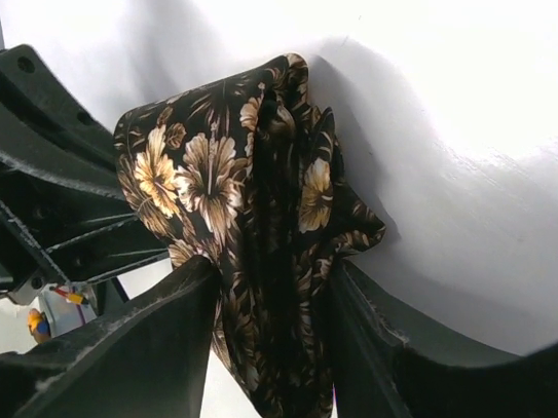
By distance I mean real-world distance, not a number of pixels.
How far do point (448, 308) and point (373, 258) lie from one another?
0.094ft

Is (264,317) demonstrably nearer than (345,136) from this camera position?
Yes

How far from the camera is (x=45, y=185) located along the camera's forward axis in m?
0.190

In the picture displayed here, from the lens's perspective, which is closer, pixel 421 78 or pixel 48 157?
pixel 421 78

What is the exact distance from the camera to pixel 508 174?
0.339 ft

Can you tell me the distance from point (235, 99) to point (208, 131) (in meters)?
0.011

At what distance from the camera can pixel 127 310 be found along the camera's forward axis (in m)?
0.094

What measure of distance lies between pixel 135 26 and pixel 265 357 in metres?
0.204

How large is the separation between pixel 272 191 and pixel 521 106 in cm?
6.1

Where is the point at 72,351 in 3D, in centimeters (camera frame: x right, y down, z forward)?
(-3.2, 2.2, 6.8)

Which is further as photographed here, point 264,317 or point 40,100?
point 40,100

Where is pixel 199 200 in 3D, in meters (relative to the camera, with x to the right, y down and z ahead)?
(-0.021, -0.002, 0.119)

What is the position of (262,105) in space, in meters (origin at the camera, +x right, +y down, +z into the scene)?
(-0.004, -0.027, 0.115)

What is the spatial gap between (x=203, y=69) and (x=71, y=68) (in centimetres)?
21.9

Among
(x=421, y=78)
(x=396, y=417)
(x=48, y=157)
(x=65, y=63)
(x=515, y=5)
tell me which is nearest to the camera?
(x=396, y=417)

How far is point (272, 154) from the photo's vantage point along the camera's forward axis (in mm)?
117

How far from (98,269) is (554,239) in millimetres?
181

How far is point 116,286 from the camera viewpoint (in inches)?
17.04

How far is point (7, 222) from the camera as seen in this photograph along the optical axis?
19.0 centimetres

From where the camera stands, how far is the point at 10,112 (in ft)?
0.585

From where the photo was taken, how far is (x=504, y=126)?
0.101 metres

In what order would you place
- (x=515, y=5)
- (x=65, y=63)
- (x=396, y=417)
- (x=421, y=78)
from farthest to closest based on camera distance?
(x=65, y=63) → (x=421, y=78) → (x=515, y=5) → (x=396, y=417)

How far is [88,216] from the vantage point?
0.630 ft
